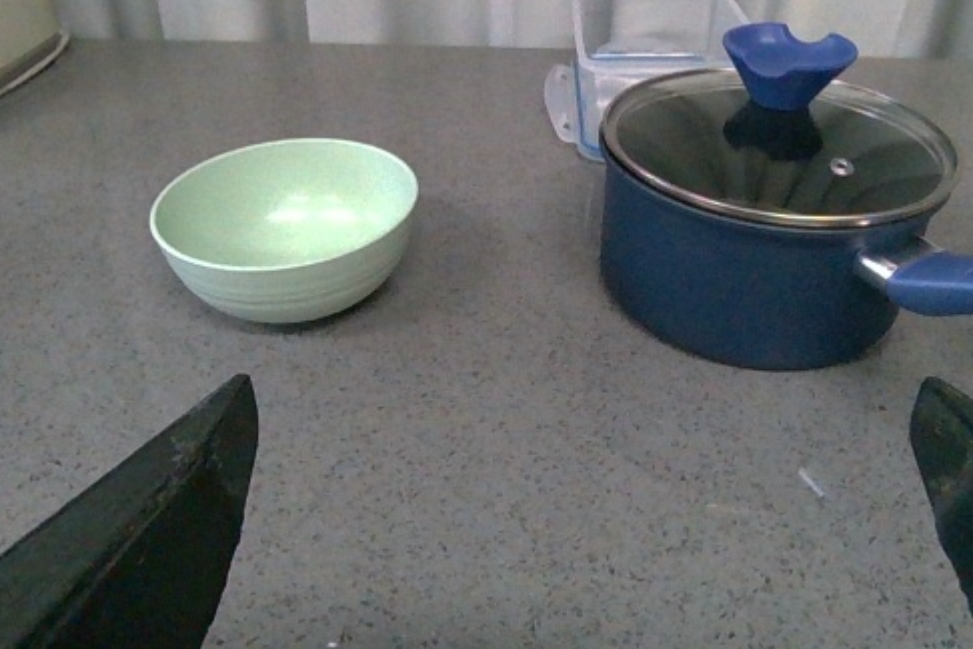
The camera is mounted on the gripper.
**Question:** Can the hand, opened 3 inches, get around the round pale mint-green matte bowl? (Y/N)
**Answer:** N

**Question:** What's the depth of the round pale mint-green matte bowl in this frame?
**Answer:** 18.3 inches

